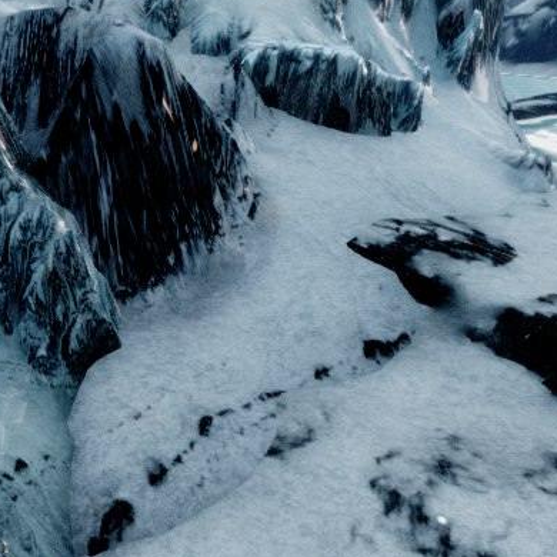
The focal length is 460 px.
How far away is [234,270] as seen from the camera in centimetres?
593

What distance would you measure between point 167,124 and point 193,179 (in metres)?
0.73

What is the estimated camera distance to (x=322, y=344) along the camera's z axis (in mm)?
5307

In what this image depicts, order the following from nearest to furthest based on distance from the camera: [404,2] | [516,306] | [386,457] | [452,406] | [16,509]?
[16,509] < [386,457] < [452,406] < [516,306] < [404,2]

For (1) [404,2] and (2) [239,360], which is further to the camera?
(1) [404,2]

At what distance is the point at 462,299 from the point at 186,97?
168 inches

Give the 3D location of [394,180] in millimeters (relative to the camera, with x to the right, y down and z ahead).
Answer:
(2110, -1803, 9016)

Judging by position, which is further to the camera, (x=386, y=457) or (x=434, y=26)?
(x=434, y=26)

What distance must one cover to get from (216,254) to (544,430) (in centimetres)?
395

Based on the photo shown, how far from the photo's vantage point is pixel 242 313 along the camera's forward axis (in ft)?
18.0

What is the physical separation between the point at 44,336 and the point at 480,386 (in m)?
4.32

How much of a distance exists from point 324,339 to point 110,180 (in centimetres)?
294

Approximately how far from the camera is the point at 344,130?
984 cm

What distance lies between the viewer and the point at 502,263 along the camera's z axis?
23.1ft

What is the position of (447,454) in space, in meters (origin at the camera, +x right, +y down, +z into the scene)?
(1.45, 1.56, 4.16)

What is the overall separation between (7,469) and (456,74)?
1565 cm

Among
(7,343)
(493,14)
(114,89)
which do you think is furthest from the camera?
(493,14)

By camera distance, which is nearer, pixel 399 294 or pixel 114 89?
pixel 114 89

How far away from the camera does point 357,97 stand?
961 cm

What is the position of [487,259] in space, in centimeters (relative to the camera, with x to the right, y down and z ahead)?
(297, -25, 710)

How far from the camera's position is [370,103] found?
995 centimetres

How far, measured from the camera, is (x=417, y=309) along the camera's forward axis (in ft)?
20.0

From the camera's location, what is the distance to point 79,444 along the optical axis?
3.51 m
